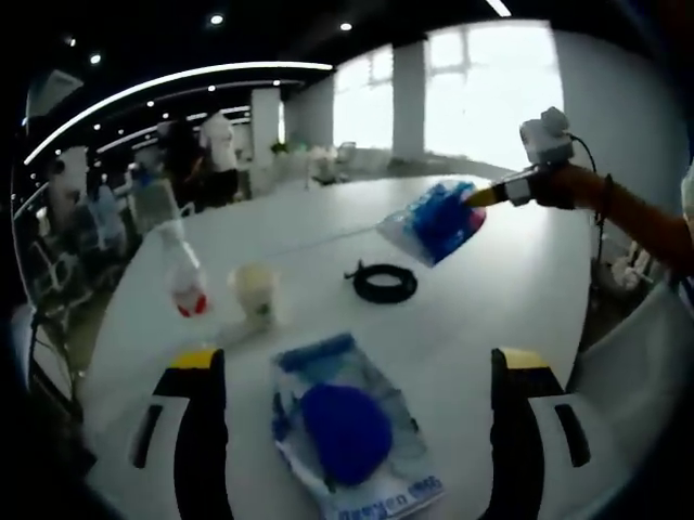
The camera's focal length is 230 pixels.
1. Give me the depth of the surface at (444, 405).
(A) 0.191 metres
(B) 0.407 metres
A
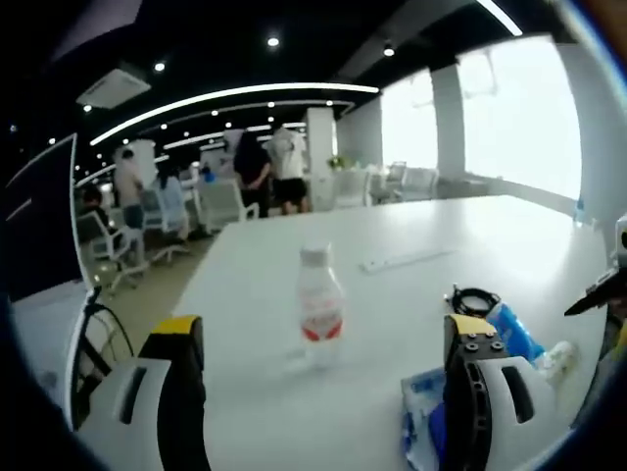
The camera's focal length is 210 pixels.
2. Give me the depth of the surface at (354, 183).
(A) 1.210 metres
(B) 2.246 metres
B
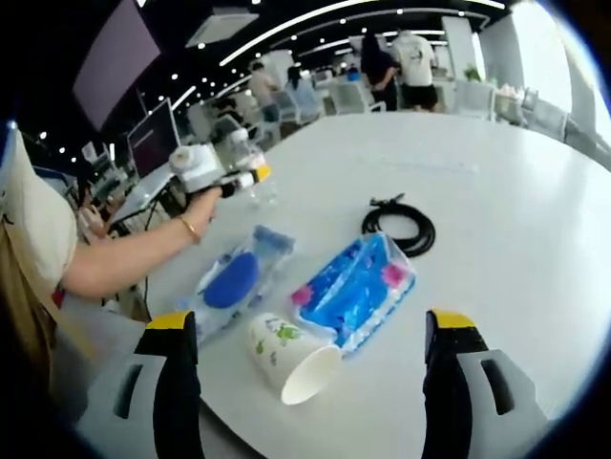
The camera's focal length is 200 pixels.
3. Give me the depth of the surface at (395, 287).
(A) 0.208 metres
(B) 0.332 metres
A
